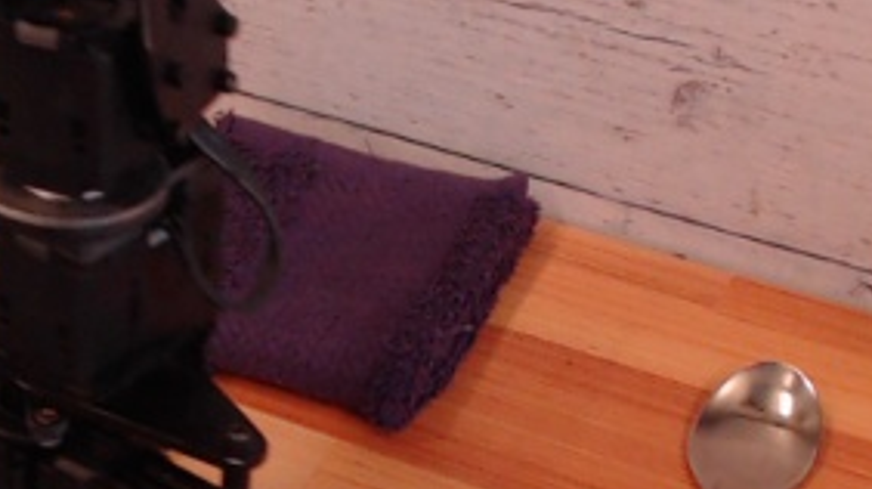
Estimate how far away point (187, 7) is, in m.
0.359
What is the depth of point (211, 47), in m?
0.376
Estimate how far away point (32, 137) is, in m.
0.363
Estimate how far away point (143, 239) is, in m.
0.386
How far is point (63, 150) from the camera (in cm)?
36.2
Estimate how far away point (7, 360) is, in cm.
40.0
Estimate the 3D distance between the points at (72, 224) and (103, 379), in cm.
4.2
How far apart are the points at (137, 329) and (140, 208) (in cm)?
3.5
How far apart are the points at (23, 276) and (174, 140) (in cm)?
4.3
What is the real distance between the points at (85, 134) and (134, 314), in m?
0.047
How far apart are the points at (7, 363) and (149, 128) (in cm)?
6.5
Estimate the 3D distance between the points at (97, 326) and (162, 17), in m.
0.068
